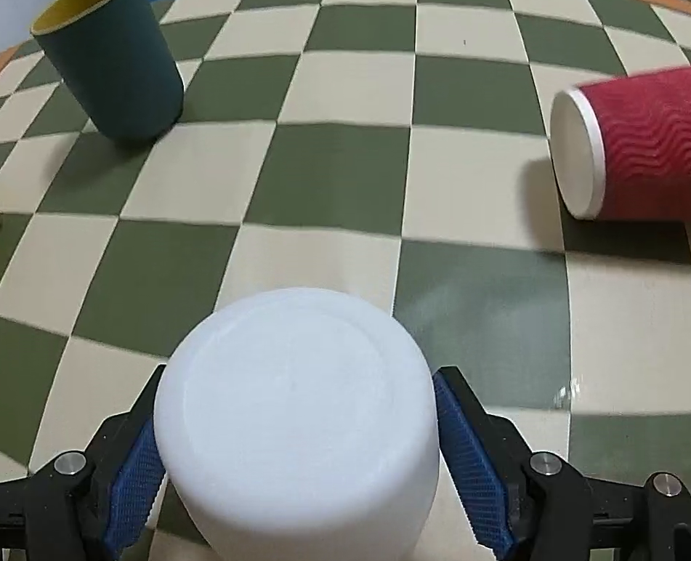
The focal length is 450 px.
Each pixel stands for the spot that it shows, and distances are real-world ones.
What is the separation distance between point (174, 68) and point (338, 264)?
0.173 m

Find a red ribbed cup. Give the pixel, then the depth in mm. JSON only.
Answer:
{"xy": [681, 142], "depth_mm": 141}

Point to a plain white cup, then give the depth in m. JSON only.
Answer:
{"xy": [303, 440], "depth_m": 0.085}

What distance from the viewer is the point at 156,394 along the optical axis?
0.308 ft

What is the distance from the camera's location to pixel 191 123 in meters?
0.266

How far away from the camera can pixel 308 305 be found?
0.109 m

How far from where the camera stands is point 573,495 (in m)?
0.066

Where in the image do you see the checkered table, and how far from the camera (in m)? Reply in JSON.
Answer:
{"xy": [470, 171], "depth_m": 0.222}

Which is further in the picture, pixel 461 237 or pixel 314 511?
pixel 461 237

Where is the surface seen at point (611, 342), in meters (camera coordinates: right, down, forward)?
(0.118, 0.029, 0.172)

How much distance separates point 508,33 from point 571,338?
23.3cm

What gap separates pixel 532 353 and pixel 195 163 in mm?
208

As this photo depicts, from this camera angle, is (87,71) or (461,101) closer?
(87,71)

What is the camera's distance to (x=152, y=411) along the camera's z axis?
93 mm

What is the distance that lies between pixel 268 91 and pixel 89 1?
5.39 inches

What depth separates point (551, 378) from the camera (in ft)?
0.555

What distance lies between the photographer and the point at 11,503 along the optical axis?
0.059 meters

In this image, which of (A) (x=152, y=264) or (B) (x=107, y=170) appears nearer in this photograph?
(A) (x=152, y=264)

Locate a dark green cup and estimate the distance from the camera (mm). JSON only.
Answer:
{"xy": [110, 55], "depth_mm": 199}

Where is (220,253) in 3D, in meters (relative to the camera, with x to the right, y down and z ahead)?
(-0.062, -0.013, 0.215)

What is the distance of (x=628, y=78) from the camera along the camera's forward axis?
156 mm
